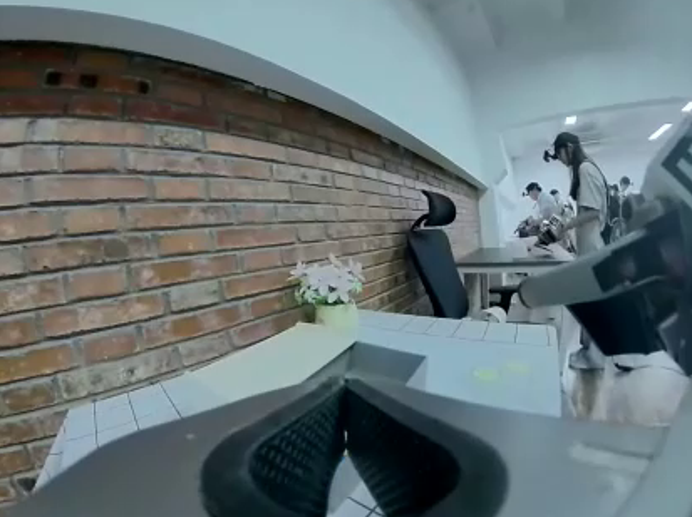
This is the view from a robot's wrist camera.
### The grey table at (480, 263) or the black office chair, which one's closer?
The black office chair

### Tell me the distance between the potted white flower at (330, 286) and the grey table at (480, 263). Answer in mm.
1380 mm

